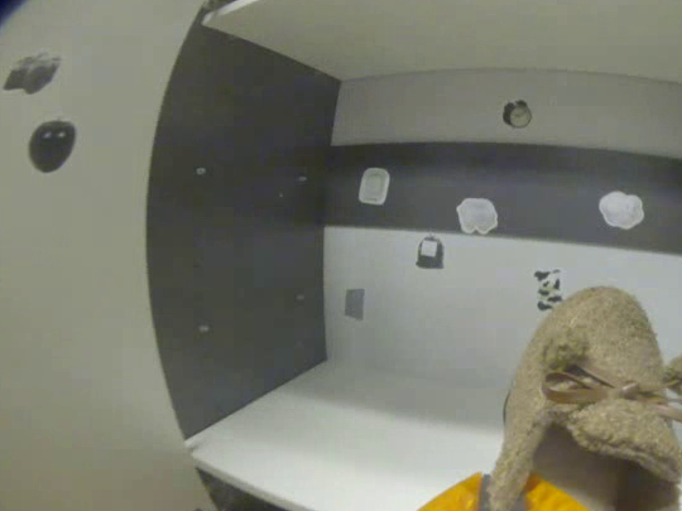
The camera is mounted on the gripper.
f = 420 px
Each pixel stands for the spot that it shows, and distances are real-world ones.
* **Distance (the point at x=450, y=102, the point at x=436, y=358):** 36 cm.
* **3D dist the point at x=518, y=13 to the point at x=403, y=125:** 23 cm.
* **3D distance between the point at x=610, y=72 and the point at x=424, y=28:** 21 cm.
* **farther of the point at x=518, y=13 and the point at x=241, y=168:** The point at x=241, y=168.
* **distant one of the point at x=610, y=72, the point at x=436, y=358:** The point at x=436, y=358.
